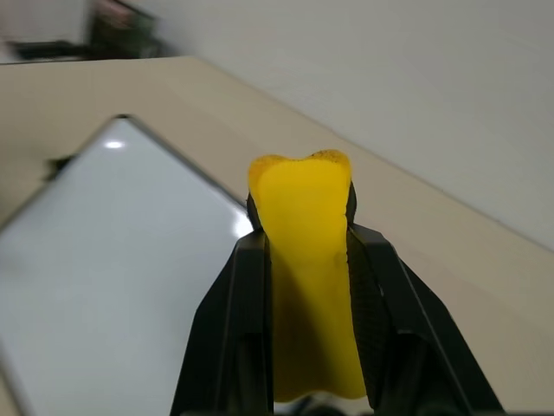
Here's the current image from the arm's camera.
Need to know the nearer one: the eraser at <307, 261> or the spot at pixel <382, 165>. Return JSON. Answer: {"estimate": "eraser at <307, 261>"}
